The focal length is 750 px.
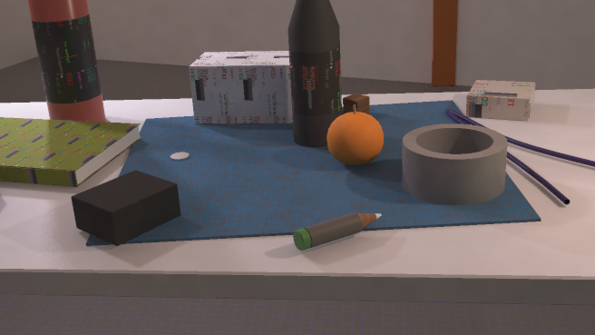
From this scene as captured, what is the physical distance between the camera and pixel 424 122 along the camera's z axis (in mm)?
969

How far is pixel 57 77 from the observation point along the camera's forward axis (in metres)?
0.988

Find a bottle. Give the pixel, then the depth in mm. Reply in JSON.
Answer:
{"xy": [314, 54], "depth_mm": 862}

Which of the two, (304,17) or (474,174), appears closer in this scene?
(474,174)

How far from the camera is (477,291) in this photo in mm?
627

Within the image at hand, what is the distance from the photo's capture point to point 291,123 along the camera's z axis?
988 mm

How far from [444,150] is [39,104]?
65.0 cm

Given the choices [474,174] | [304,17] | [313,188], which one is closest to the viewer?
[474,174]

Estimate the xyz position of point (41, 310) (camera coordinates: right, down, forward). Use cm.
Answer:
(-63.5, 35.3, 183.5)

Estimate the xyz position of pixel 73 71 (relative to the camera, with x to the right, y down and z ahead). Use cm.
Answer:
(-29.6, -12.8, 98.8)

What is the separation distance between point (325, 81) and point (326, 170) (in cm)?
10.9

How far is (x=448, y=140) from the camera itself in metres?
0.809

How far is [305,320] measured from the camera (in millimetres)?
1749

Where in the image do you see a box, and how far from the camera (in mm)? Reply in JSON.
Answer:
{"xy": [126, 207], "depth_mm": 690}

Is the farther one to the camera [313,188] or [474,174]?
[313,188]

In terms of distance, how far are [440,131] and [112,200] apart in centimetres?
34.7

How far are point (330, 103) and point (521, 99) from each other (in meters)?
0.247

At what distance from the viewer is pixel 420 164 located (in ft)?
2.435

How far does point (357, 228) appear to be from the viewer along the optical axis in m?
0.684
